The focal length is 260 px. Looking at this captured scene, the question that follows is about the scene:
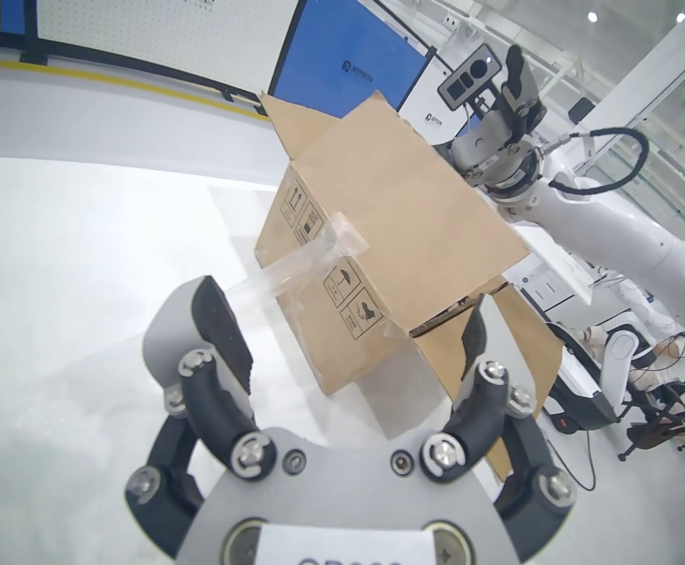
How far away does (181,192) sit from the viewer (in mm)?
389

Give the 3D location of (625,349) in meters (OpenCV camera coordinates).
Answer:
(1.660, 0.406, 1.411)

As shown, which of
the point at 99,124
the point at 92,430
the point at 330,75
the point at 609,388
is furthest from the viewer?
the point at 330,75

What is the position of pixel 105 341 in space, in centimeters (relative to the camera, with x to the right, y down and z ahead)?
(-23.6, 5.7, 23.4)

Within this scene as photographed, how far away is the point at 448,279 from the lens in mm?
203

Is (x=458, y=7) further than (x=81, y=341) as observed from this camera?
Yes

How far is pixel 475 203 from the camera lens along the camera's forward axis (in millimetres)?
208

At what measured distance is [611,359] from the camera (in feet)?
4.831

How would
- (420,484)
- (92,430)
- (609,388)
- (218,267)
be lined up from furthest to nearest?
1. (609,388)
2. (218,267)
3. (92,430)
4. (420,484)

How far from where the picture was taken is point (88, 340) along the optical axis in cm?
22.8

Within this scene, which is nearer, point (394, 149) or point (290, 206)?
point (394, 149)

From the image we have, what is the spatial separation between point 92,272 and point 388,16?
2998 mm

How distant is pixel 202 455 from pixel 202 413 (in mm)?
223

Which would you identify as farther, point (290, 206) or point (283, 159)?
point (283, 159)

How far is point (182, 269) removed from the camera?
0.319m

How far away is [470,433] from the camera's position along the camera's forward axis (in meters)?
0.064

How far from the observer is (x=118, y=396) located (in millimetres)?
216

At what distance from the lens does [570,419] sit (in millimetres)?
1526

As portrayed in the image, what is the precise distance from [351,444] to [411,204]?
0.901ft

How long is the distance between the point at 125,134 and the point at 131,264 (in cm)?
154.8

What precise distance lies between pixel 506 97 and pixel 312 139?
0.723ft

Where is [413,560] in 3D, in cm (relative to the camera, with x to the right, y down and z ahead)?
(1.1, 5.0, 4.2)

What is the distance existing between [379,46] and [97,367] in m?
3.046
